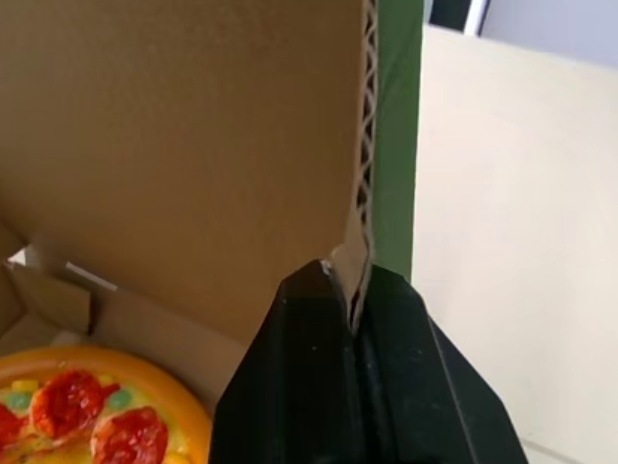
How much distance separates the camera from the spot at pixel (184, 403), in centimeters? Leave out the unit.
26.3
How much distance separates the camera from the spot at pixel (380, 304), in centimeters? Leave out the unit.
7.5
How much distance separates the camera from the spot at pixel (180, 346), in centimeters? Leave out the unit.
29.5
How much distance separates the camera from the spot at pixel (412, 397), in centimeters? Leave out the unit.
6.4
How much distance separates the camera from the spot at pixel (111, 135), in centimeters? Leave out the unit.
15.1
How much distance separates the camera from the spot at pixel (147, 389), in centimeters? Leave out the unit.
26.5
